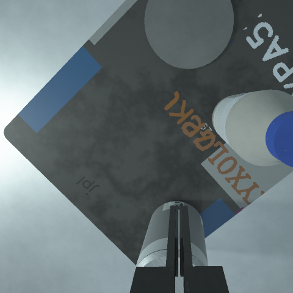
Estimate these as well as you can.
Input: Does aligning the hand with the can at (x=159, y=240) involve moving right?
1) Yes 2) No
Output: 2
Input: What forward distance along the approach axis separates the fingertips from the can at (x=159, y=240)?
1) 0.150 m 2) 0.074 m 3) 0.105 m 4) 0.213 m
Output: 2
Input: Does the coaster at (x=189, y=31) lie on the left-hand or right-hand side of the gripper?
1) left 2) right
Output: 2
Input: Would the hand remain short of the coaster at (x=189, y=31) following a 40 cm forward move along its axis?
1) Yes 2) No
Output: 2
